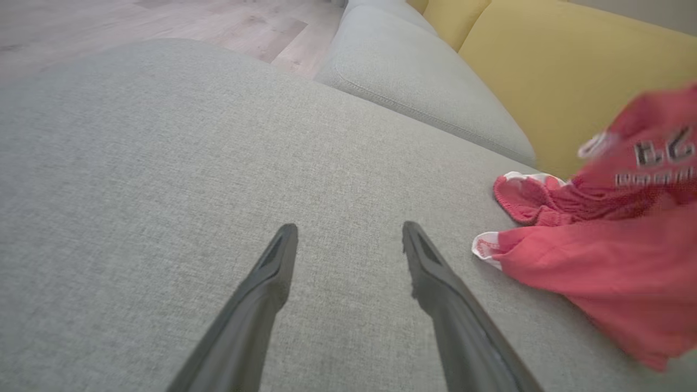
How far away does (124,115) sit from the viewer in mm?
199

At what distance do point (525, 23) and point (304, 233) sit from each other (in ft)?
3.917

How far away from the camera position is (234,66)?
1.041 ft

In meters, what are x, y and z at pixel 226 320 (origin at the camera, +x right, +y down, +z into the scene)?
(-0.030, 0.028, 0.065)

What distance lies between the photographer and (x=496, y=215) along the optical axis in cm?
26.2

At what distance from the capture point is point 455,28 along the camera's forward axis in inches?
57.58

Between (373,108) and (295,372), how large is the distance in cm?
33.4

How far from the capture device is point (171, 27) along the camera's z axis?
1.171 m

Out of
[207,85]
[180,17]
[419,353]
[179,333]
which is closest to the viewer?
[179,333]

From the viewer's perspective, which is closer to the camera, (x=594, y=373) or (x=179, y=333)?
(x=179, y=333)

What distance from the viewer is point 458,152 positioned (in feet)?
1.141

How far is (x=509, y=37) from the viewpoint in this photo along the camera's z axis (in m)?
0.970

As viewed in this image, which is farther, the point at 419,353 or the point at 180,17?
the point at 180,17

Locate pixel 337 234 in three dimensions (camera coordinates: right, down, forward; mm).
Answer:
(-7, 18, 182)

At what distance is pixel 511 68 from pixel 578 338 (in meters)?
1.004

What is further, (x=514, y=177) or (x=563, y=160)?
(x=563, y=160)

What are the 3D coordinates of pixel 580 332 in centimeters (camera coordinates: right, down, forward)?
(18.0, 9.7, 19.8)

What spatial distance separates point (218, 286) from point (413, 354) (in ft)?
0.371

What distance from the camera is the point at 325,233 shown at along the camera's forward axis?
18.0 cm

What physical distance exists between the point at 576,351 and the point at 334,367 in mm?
184

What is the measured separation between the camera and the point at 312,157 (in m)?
0.229

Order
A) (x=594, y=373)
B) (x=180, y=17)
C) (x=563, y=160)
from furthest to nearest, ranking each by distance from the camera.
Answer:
1. (x=180, y=17)
2. (x=563, y=160)
3. (x=594, y=373)

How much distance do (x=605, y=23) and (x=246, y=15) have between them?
1.813 metres
